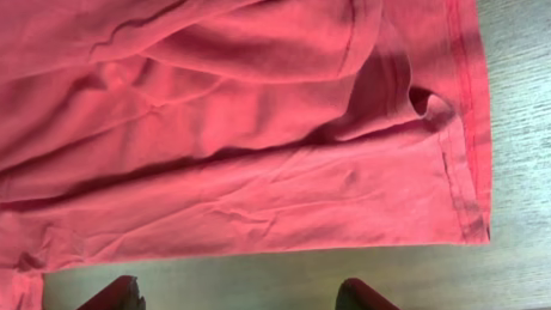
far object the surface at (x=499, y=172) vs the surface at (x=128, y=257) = surface at (x=128, y=257)
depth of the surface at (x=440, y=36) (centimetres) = 21.9
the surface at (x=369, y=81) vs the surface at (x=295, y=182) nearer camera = surface at (x=369, y=81)
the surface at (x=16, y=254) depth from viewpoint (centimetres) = 37.2
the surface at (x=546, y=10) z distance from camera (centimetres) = 21.0
